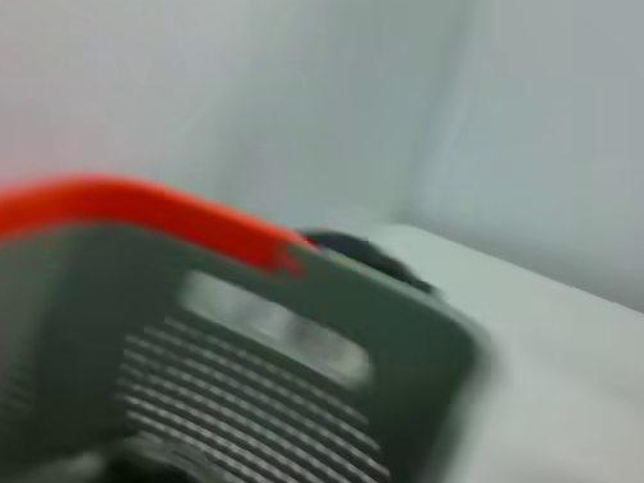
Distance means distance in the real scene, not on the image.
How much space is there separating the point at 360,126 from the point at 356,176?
0.190 ft

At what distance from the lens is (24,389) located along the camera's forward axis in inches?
17.04

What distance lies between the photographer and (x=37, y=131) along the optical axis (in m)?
0.388

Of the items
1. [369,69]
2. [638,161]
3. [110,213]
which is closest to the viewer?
[110,213]

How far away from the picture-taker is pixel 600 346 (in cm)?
74.4

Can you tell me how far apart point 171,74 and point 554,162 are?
52.2 cm

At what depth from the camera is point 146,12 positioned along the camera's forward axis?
16.56 inches

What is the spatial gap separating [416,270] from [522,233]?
15.7cm

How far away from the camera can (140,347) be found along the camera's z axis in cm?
44.5

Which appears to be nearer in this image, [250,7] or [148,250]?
[148,250]

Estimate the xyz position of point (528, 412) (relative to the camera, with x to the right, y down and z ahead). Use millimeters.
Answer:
(165, 137, 628)

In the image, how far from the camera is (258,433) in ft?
1.414

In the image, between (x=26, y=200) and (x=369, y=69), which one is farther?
(x=369, y=69)

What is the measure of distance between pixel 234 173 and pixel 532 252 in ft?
1.495

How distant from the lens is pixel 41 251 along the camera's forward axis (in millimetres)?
400

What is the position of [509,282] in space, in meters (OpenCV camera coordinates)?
(0.200, 0.043, 0.830)

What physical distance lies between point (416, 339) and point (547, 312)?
46.0 centimetres

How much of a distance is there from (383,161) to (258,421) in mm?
436

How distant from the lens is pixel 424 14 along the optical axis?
0.751 metres

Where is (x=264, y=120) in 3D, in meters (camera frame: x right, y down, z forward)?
(-0.043, -0.090, 0.573)

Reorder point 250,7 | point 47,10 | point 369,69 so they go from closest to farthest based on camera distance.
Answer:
point 47,10
point 250,7
point 369,69

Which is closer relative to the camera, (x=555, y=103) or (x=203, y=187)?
(x=203, y=187)

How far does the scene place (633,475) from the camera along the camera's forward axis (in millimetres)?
581
